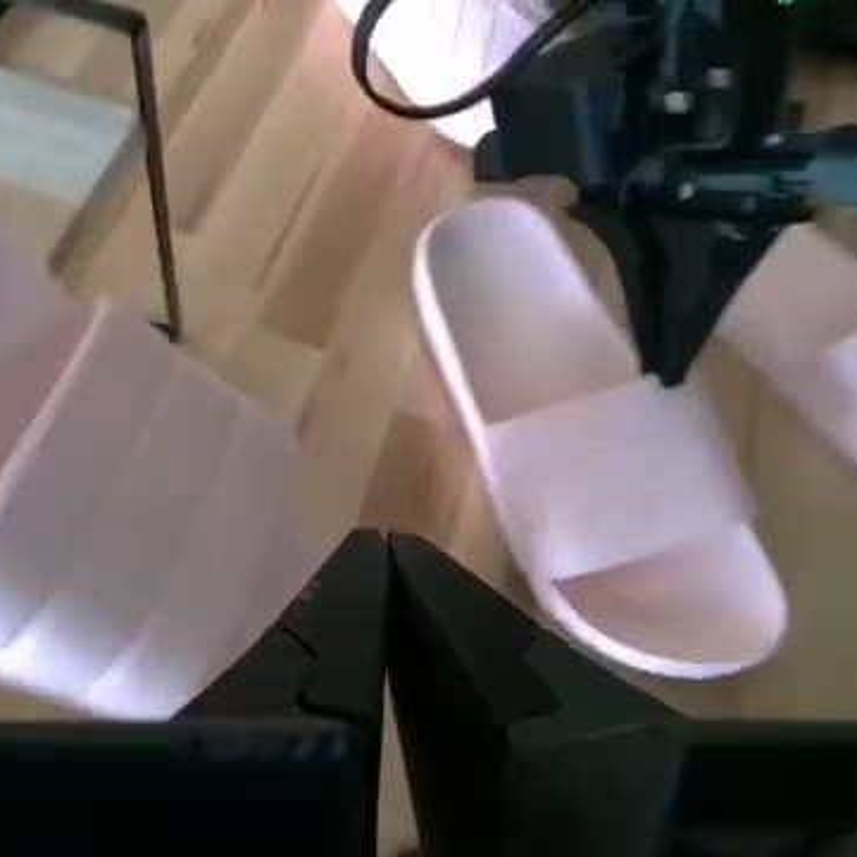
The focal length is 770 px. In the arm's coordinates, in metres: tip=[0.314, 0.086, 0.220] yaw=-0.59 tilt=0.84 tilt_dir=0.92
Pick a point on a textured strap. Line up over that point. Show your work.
Textured strap: at (615, 474)
Where the gripper would land: (345, 684)
Gap right in the picture ≈ 0.116 m
Gap up in the picture ≈ 0.097 m
Picture right, in the arm's axes = (cos(yaw), sin(yaw)) = (cos(-0.59), sin(-0.59)) = (0.831, -0.556)
Picture up, in the arm's axes = (-sin(yaw), cos(yaw)) = (0.556, 0.831)
Move = gap right · picture right + gap up · picture up = 0.116 · (0.831, -0.556) + 0.097 · (0.556, 0.831) = (0.150, 0.016) m
New position = tip + move = (0.314, 0.086) + (0.150, 0.016) = (0.464, 0.102) m
Distance to move = √(0.150² + 0.016²) = 0.151 m
Lined up before moving (within 0.02 m)? 0.151 ≥ 0.02, so no
